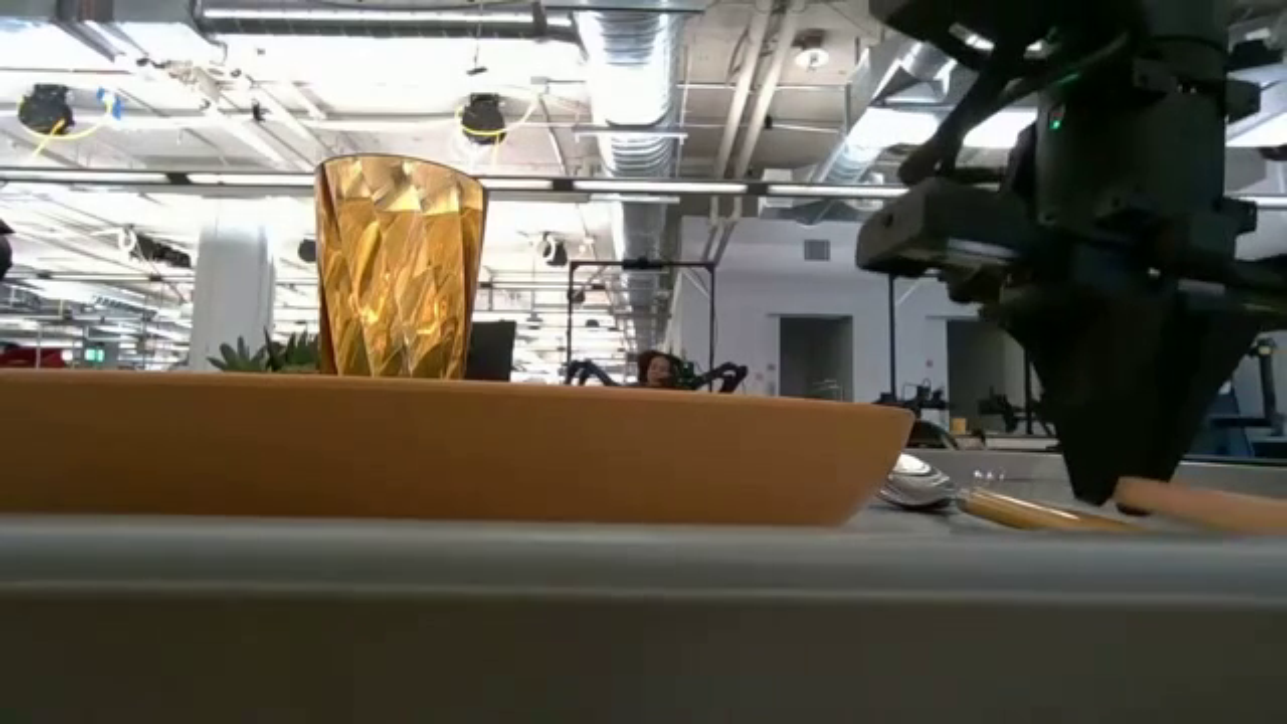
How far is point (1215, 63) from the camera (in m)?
0.22
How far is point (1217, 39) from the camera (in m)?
0.22
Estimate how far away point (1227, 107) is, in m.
0.22
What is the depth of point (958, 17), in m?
0.23
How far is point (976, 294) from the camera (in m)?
0.31
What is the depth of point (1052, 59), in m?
0.25
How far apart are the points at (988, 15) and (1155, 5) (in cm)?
5.8
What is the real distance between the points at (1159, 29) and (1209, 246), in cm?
7.5
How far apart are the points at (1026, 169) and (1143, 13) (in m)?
0.06
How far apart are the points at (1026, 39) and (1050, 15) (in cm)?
1.2
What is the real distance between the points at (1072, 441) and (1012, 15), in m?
0.15
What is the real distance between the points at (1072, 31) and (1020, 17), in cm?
3.8
